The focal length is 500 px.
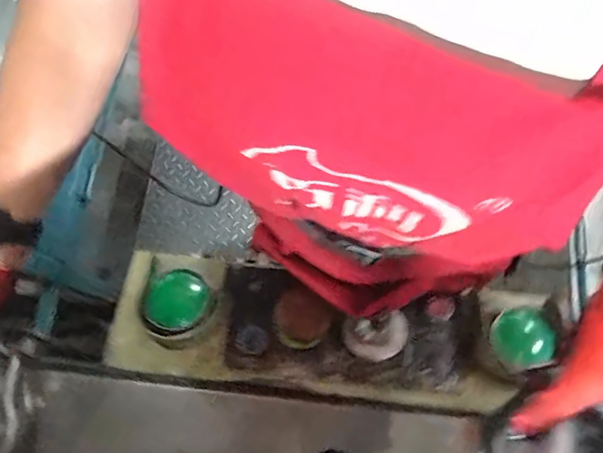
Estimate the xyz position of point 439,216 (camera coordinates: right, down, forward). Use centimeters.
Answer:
(7.4, -0.5, 26.8)

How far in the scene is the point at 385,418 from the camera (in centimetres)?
51.3

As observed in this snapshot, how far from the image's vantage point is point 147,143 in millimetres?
1575

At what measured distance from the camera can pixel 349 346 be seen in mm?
536

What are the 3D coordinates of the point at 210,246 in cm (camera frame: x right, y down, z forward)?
(-24.5, 5.4, 133.6)

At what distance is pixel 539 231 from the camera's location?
0.297 m

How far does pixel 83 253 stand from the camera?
1.470 m

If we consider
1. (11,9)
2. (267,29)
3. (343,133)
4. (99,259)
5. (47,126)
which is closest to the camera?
(267,29)

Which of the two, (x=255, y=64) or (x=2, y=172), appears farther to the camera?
(x=2, y=172)

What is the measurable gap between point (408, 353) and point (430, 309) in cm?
5.5

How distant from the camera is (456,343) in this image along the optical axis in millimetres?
547

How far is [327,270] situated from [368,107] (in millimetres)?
244

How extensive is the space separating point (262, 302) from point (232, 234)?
32.67 inches

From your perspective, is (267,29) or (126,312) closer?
(267,29)

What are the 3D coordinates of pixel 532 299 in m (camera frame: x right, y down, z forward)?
(0.273, 0.086, 0.586)

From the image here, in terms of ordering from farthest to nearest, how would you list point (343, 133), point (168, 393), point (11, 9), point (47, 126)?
1. point (11, 9)
2. point (168, 393)
3. point (47, 126)
4. point (343, 133)

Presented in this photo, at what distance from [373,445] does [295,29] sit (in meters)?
0.424

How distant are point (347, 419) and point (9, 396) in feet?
1.051

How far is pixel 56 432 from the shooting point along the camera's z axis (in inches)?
19.55

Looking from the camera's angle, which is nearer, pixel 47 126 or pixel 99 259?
pixel 47 126

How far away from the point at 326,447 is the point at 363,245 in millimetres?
235

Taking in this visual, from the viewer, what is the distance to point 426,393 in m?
0.524

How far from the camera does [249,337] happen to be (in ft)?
1.723
